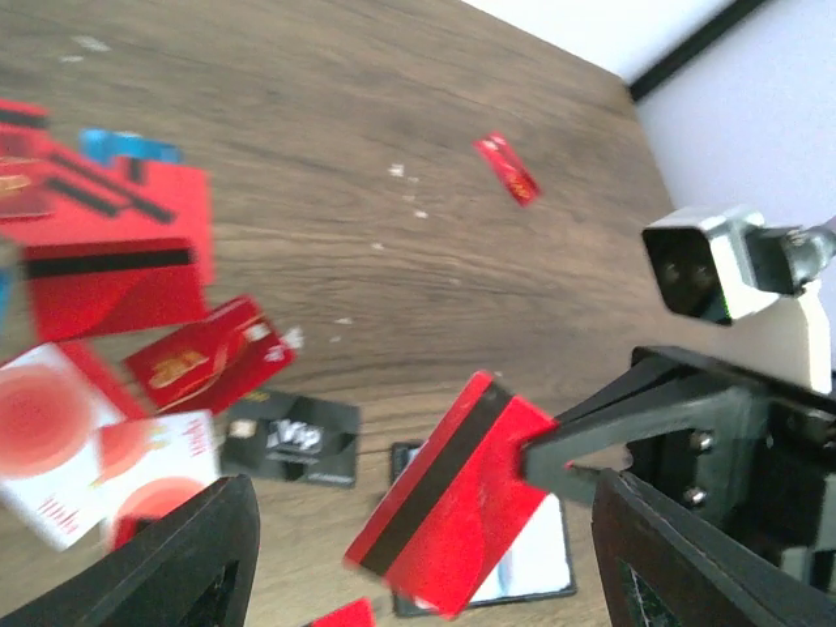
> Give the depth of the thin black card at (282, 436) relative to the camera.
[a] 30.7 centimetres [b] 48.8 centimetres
a
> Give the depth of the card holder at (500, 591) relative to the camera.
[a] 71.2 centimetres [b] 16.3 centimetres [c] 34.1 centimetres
c
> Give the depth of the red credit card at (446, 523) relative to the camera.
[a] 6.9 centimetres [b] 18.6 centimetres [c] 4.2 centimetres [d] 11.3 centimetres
b
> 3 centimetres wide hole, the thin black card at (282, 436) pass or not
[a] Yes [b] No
b
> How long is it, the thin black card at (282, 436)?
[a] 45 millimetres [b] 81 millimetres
b
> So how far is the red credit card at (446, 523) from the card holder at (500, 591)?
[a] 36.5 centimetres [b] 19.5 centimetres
b
